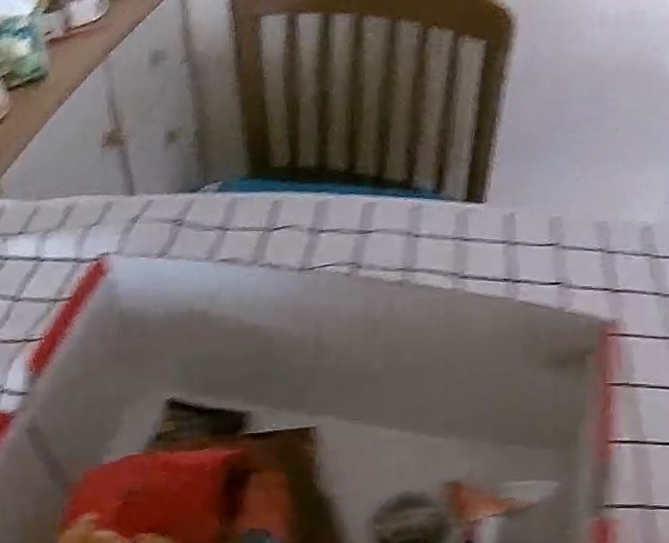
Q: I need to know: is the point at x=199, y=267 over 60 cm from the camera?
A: No
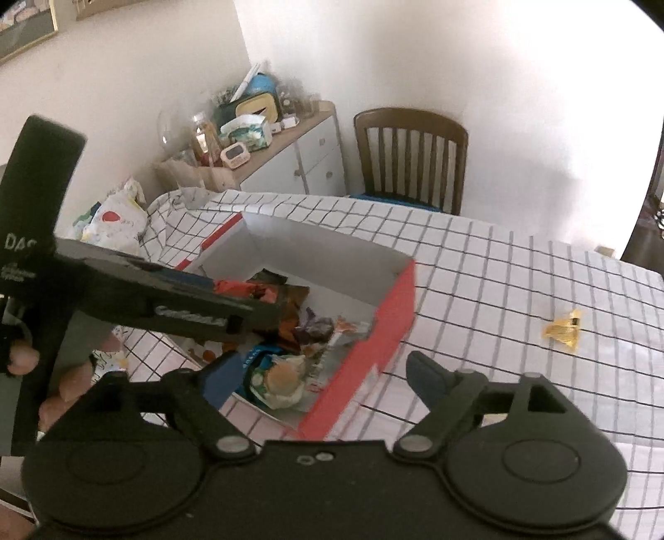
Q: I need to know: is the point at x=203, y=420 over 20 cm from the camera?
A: No
